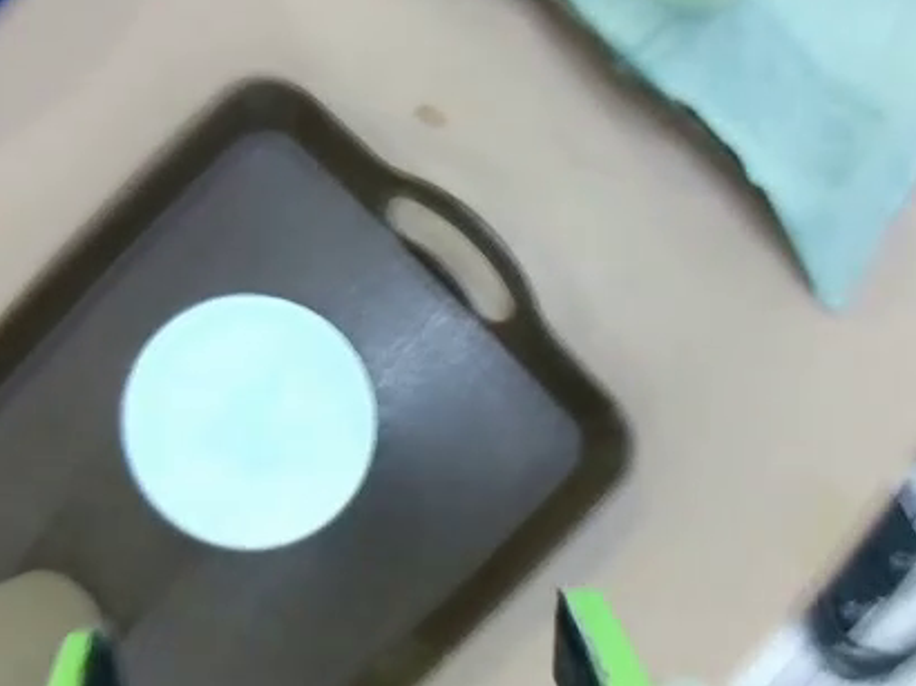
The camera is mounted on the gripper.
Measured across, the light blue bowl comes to 0.12 m.
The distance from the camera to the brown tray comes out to 0.42 m.
